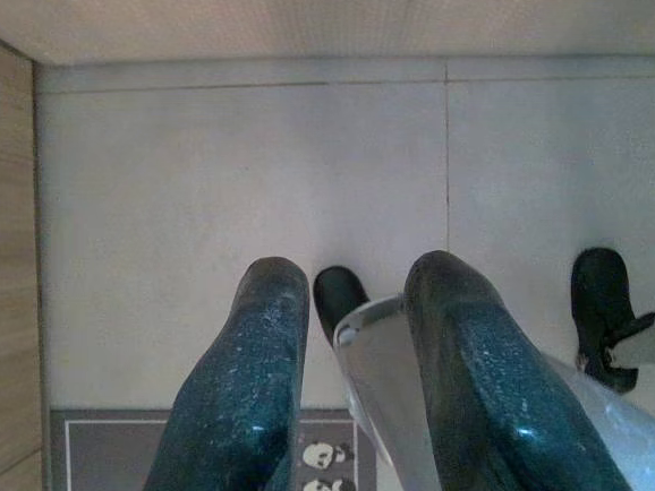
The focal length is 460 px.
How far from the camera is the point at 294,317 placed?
7.4 centimetres

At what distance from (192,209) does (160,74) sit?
0.622 ft

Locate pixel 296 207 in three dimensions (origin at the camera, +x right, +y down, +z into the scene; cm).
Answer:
(-4.3, -5.1, 62.6)

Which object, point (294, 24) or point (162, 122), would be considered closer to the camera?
point (294, 24)

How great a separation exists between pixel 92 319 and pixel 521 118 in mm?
655

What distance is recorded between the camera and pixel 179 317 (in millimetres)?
640

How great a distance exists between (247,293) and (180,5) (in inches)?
18.92

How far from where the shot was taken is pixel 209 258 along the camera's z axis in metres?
0.639

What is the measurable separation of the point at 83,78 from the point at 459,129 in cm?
52.0

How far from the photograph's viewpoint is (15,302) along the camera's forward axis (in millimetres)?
572

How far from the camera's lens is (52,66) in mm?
622

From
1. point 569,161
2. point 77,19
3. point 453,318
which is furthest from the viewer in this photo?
point 569,161

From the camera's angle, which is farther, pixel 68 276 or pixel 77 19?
pixel 68 276

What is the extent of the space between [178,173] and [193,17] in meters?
0.205

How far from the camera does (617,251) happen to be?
618 mm

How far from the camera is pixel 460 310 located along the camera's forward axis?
6.9cm

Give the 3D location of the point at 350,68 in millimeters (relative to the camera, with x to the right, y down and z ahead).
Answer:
(31, -238, 615)

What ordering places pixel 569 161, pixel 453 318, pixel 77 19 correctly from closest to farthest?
pixel 453 318, pixel 77 19, pixel 569 161

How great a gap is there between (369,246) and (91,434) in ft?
1.610

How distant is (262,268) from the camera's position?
91 mm

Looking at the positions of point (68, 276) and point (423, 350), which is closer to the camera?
point (423, 350)

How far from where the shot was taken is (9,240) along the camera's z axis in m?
0.559

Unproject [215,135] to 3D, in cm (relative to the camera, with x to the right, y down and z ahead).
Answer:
(-15.1, -14.9, 61.7)
